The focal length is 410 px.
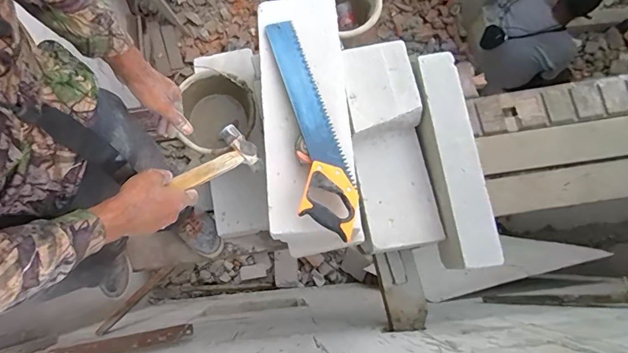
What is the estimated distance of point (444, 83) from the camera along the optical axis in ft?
3.963

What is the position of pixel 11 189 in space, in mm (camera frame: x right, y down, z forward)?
(-308, 13, 388)

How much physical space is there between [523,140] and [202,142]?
1.025 metres

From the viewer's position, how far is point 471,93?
1.469 meters

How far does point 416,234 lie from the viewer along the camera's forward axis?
1.190m

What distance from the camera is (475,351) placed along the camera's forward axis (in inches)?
38.45

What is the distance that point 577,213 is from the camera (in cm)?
252.1

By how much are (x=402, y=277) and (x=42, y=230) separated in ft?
3.733

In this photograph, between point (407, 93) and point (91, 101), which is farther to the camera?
point (407, 93)

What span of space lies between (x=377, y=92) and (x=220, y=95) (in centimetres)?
46.5

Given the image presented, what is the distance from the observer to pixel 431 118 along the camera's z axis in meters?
1.226

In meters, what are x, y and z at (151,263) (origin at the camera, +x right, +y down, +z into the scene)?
(-0.540, 0.288, 1.312)

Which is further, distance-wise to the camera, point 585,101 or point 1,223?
point 585,101

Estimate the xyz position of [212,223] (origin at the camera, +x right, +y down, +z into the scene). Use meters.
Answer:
(-0.322, 0.150, 1.270)

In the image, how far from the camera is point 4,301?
1.146ft

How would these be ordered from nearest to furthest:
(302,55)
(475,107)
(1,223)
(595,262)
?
(1,223) < (302,55) < (475,107) < (595,262)

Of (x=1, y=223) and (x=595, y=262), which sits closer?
(x=1, y=223)

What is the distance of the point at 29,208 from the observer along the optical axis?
0.419 metres

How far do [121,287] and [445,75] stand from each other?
3.794ft

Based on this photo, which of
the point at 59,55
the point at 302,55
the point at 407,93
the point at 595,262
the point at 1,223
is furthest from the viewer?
the point at 595,262

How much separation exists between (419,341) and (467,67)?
37.50 inches

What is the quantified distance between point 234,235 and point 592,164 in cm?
115.0

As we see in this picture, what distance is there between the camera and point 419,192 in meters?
1.239
